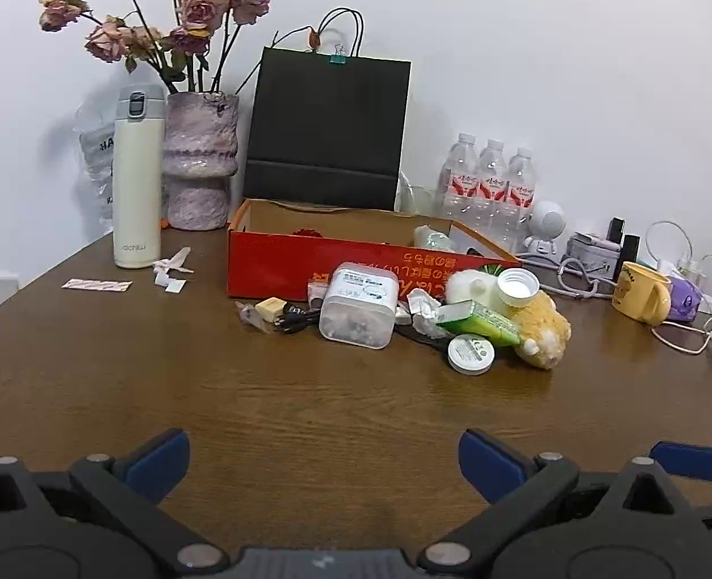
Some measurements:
Depth reading at the yellow mug @ [641, 292]? [centimetres]

57.0 cm

Can you tell how far the red cardboard box @ [269, 263] is from the camera? [centimetres]

42.3 cm

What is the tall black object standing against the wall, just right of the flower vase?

A black paper bag

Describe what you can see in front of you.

A brown wooden table holds an open red box with assorted small items in front of it, along with a vase of flowers, a white flask, a black paper bag, water bottles and a yellow mug, with dark gripper parts in the foreground.

Work out how far the black paper bag @ [327, 128] is from the point @ [484, 320]. [centimetres]

45.1 cm

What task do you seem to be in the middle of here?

Possibly tidying up the tabletop items

